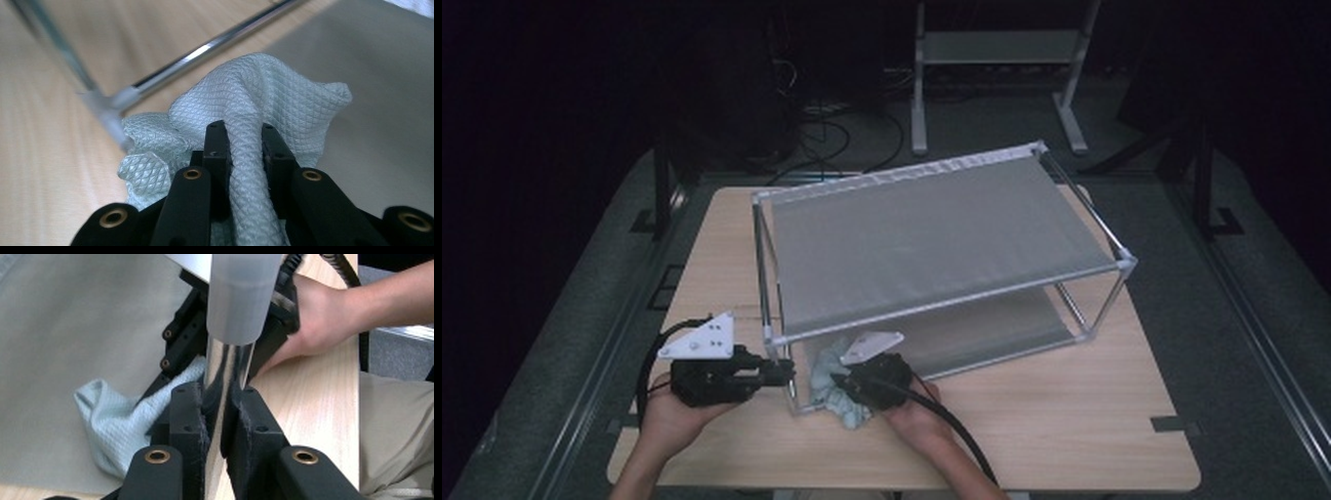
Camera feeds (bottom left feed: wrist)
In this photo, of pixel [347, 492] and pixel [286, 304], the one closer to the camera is pixel [347, 492].
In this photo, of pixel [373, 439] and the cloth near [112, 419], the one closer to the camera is the cloth near [112, 419].
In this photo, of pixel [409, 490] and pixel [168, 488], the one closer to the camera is pixel [168, 488].
